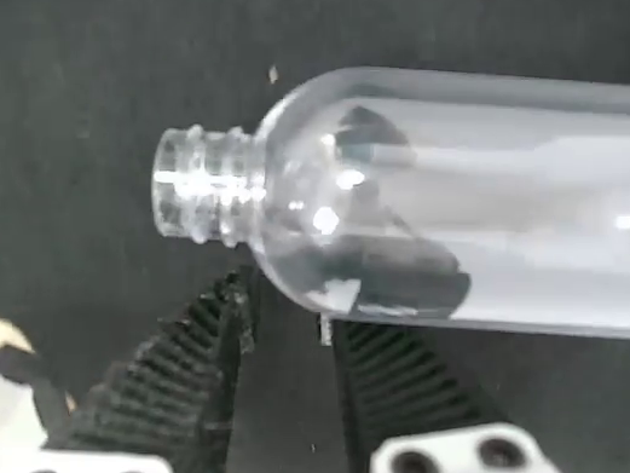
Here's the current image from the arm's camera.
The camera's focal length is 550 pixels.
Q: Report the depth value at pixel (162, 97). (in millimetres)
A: About 106 millimetres.
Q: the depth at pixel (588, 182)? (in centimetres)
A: About 9.1 centimetres.
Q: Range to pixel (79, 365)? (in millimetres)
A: About 137 millimetres.
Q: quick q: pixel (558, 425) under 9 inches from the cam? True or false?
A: True.
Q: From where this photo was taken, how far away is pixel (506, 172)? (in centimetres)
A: About 9.1 centimetres.
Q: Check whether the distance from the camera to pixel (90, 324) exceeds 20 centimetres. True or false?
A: False.
